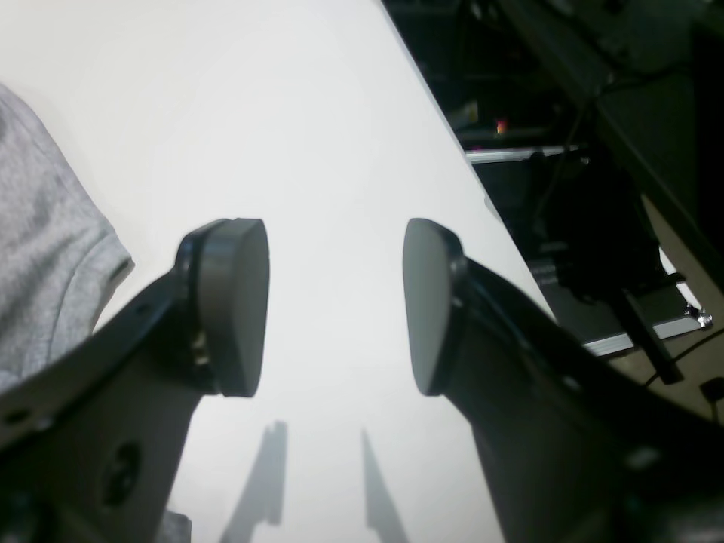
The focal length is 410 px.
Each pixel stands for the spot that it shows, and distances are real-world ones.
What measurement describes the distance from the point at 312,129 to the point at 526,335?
314mm

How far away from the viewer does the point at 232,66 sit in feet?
1.16

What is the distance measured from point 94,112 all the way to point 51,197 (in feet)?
0.27

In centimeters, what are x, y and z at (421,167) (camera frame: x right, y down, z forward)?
(5.0, -8.9, 35.5)

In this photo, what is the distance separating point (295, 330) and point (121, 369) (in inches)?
8.05

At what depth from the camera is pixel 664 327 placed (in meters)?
0.95

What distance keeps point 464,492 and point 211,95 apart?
0.34 m

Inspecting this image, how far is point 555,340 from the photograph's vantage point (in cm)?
6.9

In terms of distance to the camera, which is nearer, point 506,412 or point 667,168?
point 506,412

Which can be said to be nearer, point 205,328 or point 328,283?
point 205,328

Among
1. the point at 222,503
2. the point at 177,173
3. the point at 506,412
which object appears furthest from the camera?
the point at 177,173

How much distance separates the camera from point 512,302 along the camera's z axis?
7.8cm

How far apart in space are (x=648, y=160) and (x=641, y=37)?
0.15m

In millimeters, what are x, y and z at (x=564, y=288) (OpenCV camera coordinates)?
(437, 37, 899)

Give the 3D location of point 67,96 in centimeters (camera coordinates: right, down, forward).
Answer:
(-21.4, -12.7, 29.6)

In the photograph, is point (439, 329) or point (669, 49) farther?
point (669, 49)

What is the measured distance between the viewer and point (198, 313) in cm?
8.0

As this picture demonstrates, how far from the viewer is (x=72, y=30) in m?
0.32

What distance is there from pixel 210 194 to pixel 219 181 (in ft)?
0.04

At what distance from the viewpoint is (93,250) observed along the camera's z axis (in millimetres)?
240

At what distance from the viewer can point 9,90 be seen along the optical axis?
11.04 inches

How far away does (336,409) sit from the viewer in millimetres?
252

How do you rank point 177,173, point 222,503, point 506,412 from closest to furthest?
point 506,412 < point 222,503 < point 177,173
